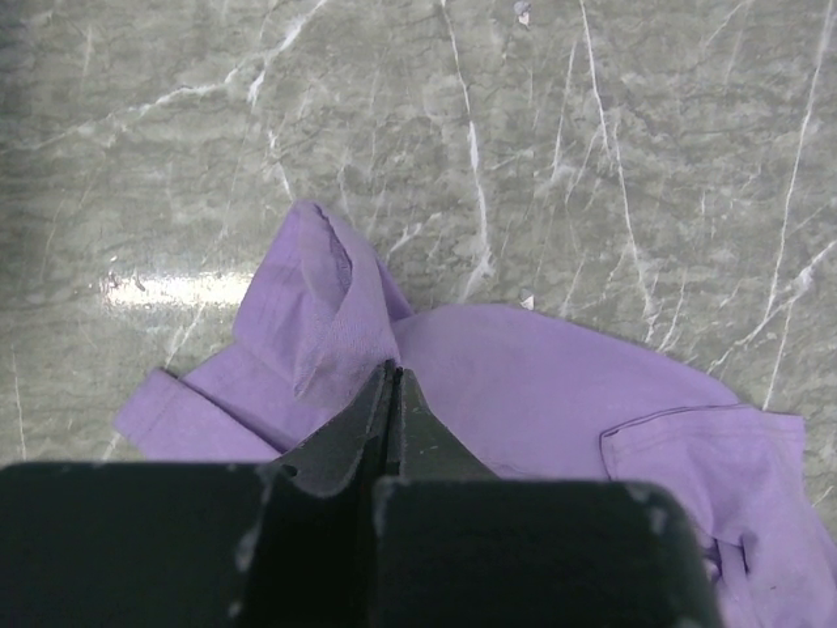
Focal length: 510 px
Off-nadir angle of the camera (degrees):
12
